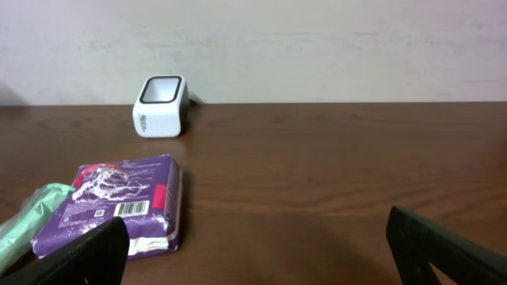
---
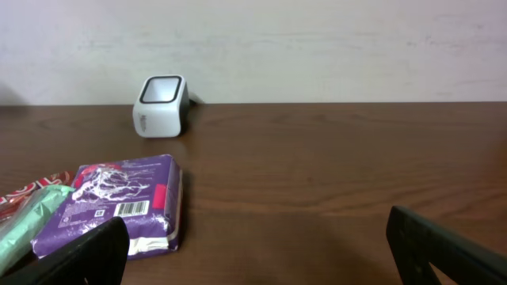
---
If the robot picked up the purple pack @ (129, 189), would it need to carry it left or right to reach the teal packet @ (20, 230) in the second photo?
left
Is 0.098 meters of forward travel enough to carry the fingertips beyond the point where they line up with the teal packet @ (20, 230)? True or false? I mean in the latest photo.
false
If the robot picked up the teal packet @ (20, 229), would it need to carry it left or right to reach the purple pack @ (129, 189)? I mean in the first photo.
right
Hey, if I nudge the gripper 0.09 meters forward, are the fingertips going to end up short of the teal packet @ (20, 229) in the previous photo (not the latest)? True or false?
true
